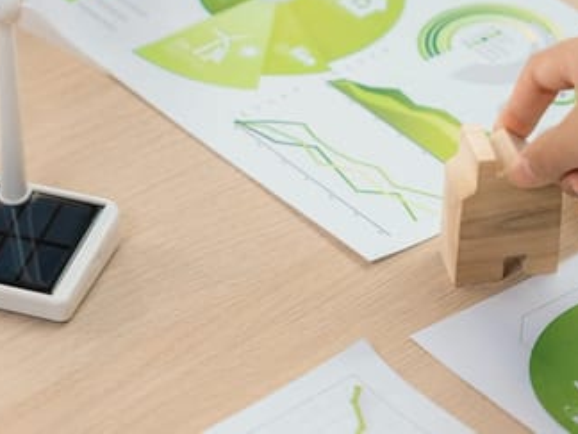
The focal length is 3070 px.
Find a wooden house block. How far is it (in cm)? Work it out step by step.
Location: (495, 215)
Opposite edges: (468, 125), (512, 274)
Apparent span = √((512 - 468)² + (274 - 125)²) = 155 px
True span ≈ 7.1 cm
Depth = focal length · true span / apparent span = 3070 · 7.1 / 155 = 140.6 cm
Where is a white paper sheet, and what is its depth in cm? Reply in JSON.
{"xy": [313, 38], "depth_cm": 158.3}
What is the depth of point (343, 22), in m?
1.59
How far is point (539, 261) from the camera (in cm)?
142.6
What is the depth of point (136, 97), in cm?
154.1
